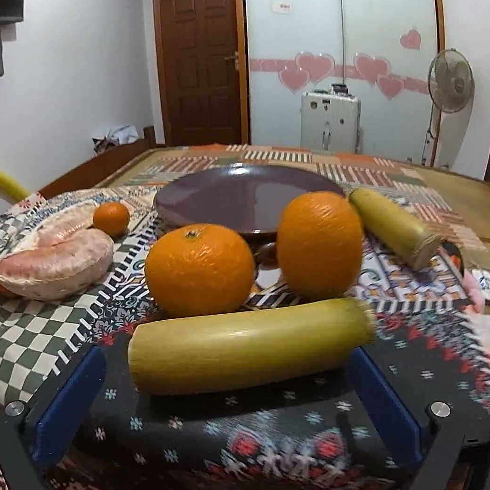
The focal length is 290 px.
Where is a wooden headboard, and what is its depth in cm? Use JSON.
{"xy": [115, 160], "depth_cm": 108.8}
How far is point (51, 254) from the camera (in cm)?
19.2
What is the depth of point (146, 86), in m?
2.361
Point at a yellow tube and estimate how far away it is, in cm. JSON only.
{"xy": [11, 185], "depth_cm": 109.5}
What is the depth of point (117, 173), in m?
1.086
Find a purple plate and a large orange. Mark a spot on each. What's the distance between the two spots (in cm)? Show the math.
Purple plate: pixel (245, 198), depth ≈ 30.6 cm
Large orange: pixel (199, 268), depth ≈ 14.5 cm
Offset across the image ≈ 8.2 cm
Depth offset = 30.6 - 14.5 = 16.1 cm
Total distance = sqrt(offset across the image^2 + depth offset^2) = sqrt(8.2^2 + 16.1^2) = 18.1 cm
